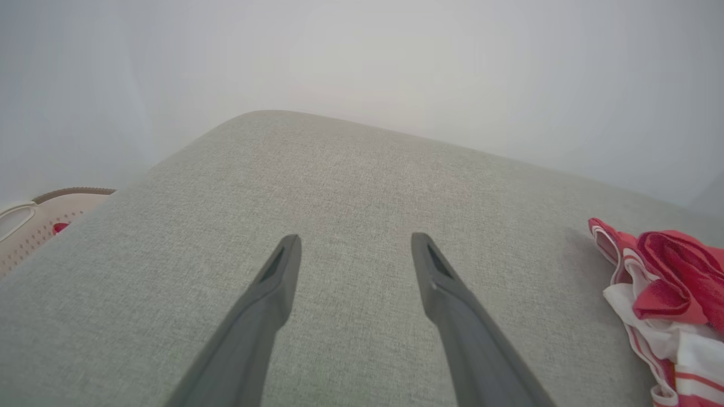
1. What's the extra depth of pixel x=594, y=392 beyond pixel x=219, y=388?
a) 0.111 meters
b) 0.063 meters
a) 0.111 meters
2. What's the extra depth of pixel x=250, y=262 beyond pixel x=237, y=354?
a) 0.069 meters
b) 0.324 meters
c) 0.150 meters
c) 0.150 meters
3. What's the extra depth of pixel x=55, y=207 beyond pixel x=638, y=360?
a) 0.724 meters
b) 1.434 meters
c) 0.366 meters
d) 0.185 meters
c) 0.366 meters
